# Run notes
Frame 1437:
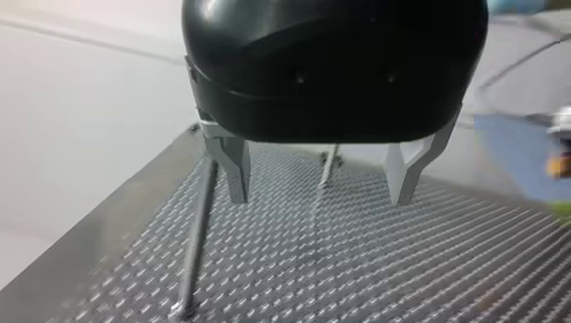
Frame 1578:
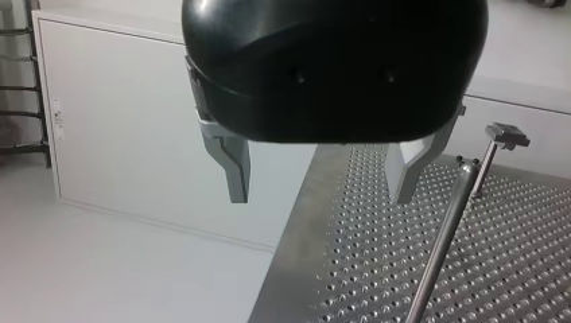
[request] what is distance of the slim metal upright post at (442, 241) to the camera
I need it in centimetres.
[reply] 30.3 centimetres
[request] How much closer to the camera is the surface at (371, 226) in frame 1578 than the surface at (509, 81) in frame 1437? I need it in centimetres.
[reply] 85.3 centimetres
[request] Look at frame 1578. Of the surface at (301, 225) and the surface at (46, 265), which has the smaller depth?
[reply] The surface at (301, 225)
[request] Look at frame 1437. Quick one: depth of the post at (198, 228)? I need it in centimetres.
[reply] 29.2 centimetres
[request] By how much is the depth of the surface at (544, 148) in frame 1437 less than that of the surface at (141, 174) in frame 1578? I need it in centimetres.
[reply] 45.3 centimetres
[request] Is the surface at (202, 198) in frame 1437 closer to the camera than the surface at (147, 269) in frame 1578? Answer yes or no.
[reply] Yes
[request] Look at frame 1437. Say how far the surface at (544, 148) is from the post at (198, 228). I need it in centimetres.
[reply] 100.3 centimetres
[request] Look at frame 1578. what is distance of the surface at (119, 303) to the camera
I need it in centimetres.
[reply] 119.5 centimetres
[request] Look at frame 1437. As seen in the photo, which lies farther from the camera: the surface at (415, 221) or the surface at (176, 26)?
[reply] The surface at (176, 26)
